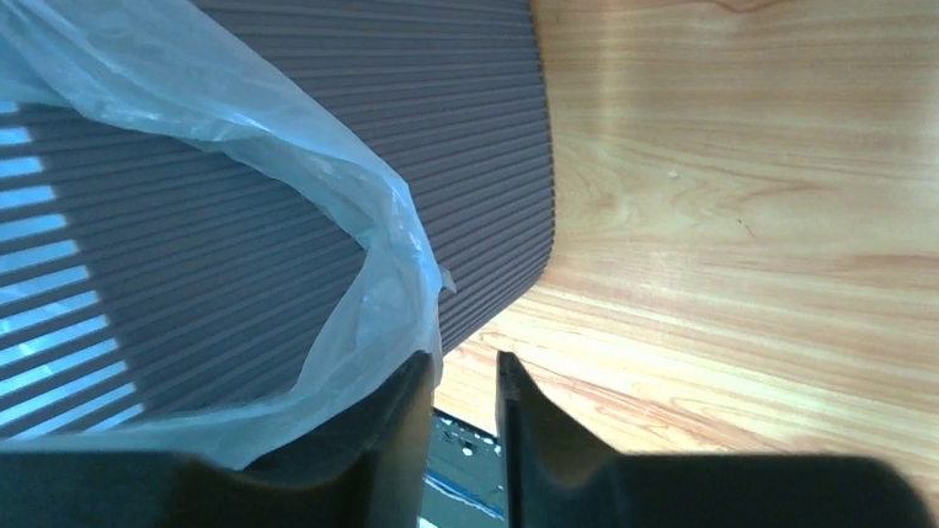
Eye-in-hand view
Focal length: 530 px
How far does the hand need to go straight ahead to be even with the bag @ (135, 62)? No need to be exact.
~3 cm
What is the lateral distance, with direction, from the gripper tips to the bag @ (135, 62)? No need to be exact.
left: 7 cm
